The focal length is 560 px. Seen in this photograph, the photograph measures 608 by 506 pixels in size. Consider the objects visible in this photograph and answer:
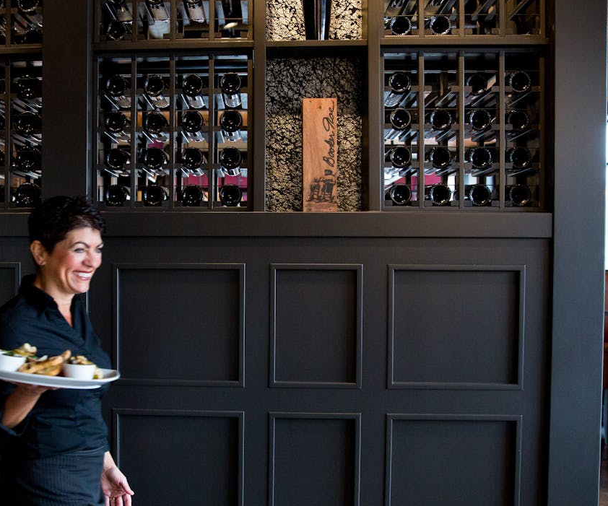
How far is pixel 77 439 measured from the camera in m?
1.36

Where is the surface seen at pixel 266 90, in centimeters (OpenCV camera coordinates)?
(-14, -60, 212)

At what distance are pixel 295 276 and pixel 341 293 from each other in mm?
165

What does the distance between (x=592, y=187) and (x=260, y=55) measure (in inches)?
46.4

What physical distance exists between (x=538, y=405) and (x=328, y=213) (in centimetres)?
94

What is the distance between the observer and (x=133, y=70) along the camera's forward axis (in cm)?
197

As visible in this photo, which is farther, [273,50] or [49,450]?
[273,50]

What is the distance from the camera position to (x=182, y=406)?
1.86 meters

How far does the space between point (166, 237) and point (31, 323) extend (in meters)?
0.61

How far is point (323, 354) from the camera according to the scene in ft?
6.11

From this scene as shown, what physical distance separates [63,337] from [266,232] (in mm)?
719

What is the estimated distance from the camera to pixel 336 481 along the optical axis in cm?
184

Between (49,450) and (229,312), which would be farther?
(229,312)

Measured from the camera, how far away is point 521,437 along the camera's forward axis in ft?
5.98

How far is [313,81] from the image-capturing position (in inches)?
83.5

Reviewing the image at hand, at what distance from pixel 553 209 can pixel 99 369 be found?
1476 mm

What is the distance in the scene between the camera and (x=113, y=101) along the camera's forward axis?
80.7 inches

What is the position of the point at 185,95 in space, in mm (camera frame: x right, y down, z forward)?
(-418, -552, 2008)

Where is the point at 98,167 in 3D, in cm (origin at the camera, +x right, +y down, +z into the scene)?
(-71, -29, 196)

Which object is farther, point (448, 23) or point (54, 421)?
point (448, 23)

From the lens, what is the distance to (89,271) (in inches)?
57.1
